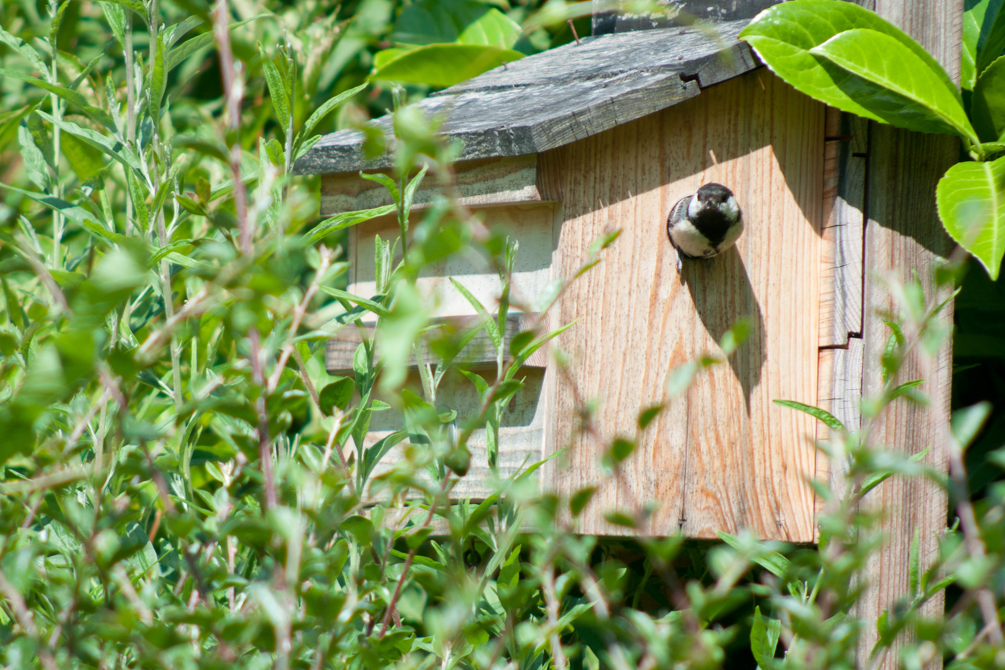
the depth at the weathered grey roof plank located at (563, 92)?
Maybe 29.2 inches.
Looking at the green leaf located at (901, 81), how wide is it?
1.5 inches or so.
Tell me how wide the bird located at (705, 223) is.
It measures about 1.7 inches.
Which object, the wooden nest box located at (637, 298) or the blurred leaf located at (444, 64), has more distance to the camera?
The blurred leaf is more distant.
